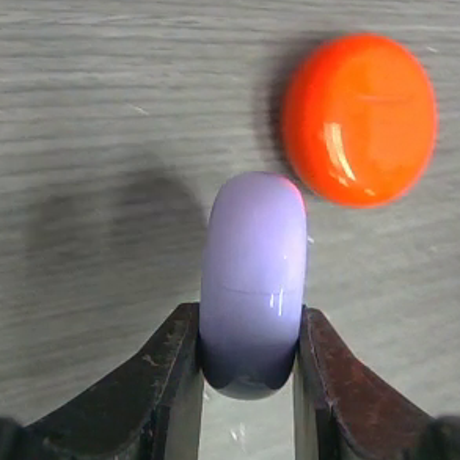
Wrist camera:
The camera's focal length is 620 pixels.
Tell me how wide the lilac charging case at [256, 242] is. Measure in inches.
0.8 inches
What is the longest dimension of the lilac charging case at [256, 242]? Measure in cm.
4.5 centimetres
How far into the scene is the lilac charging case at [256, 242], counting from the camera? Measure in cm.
11.6 centimetres
